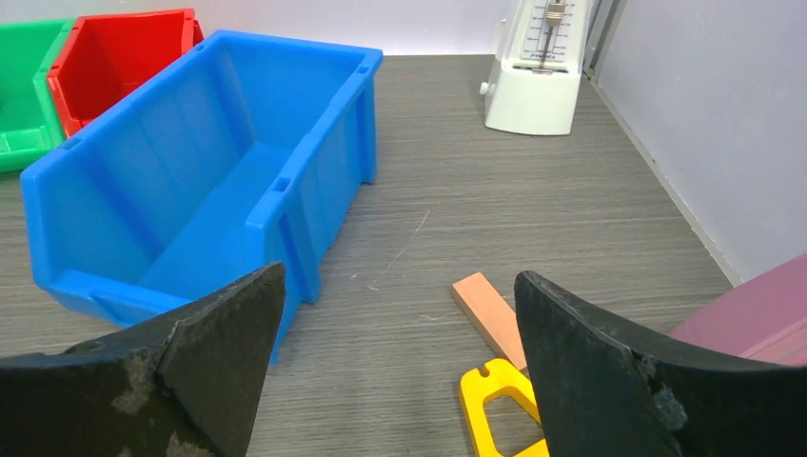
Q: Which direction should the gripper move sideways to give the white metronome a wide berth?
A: Left
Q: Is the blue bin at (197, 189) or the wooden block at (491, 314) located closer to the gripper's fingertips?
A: The wooden block
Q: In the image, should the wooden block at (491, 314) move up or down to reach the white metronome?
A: Up
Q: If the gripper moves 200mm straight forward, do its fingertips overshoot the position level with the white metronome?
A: No
